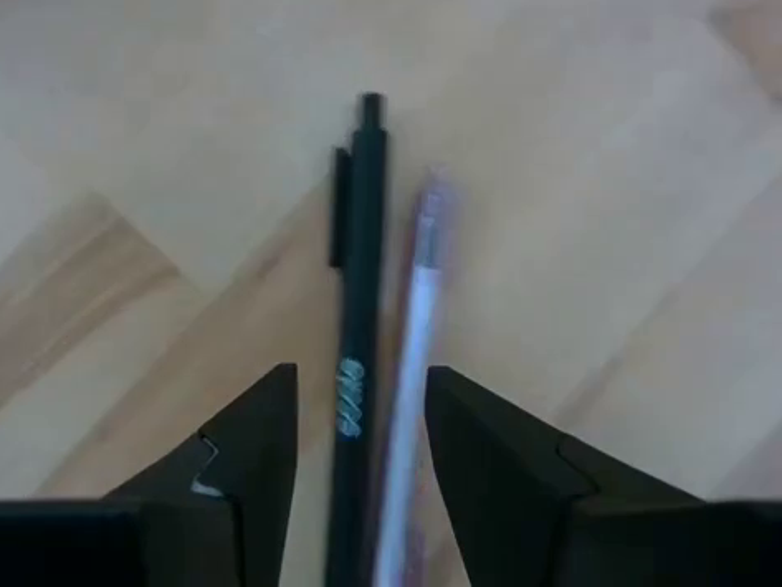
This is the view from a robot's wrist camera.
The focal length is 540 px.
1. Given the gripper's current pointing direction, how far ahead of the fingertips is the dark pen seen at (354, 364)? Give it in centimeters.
Close to 2.0 centimeters.
